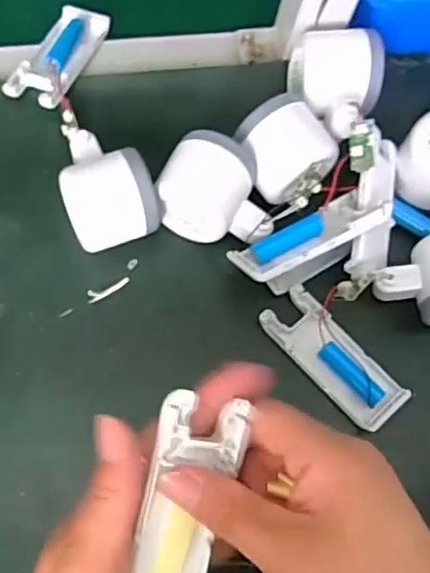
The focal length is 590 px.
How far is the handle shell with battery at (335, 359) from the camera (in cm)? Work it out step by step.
Edges: (265, 309), (382, 426)
Real size: about 11.1 cm
Apparent size = sqrt((382 - 265)^2 + (426 - 309)^2) = 165 px
Distance = focal length * real size / apparent size = 590 * 11.1 / 165 = 39.7 cm
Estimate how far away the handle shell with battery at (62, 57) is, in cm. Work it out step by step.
Edges: (83, 8), (15, 99)
Real size: about 8.5 cm
Apparent size = sqrt((83 - 15)^2 + (99 - 8)^2) = 114 px
Distance = focal length * real size / apparent size = 590 * 8.5 / 114 = 44.0 cm
